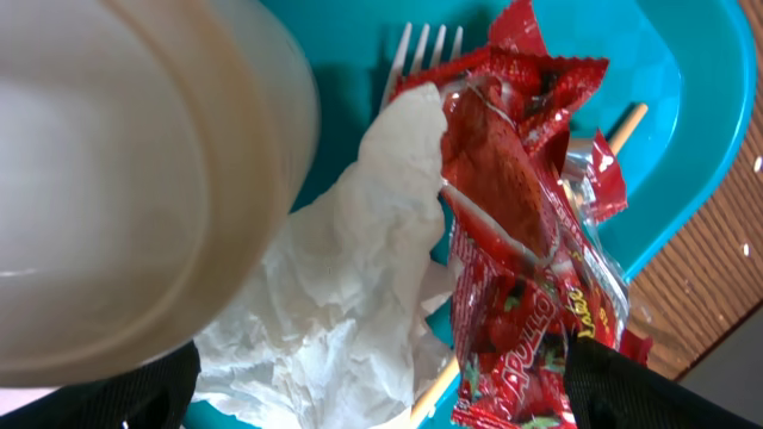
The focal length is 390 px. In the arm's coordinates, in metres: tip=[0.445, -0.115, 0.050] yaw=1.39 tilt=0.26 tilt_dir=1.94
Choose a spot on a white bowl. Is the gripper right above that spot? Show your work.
White bowl: pixel (160, 105)
Spot straight below the gripper: (349, 262)
Gap right in the image ≈ -0.032 m
Gap up in the image ≈ 0.059 m
Image right, in the arm's axes = (cos(yaw), sin(yaw)) = (cos(1.39), sin(1.39)) = (0.180, 0.984)
Image up, in the arm's axes = (-sin(yaw), cos(yaw)) = (-0.984, 0.180)
Move = gap right × image right + gap up × image up = -0.032 × (0.180, 0.984) + 0.059 × (-0.984, 0.180) = (-0.064, -0.021) m
Goal = tip + move = (0.445, -0.115) + (-0.064, -0.021) = (0.381, -0.136) m
Length of the move = √((-0.064)² + (-0.021)²) = 0.067 m
Lined up (within 0.02 m)? 0.067 ≥ 0.02, so no
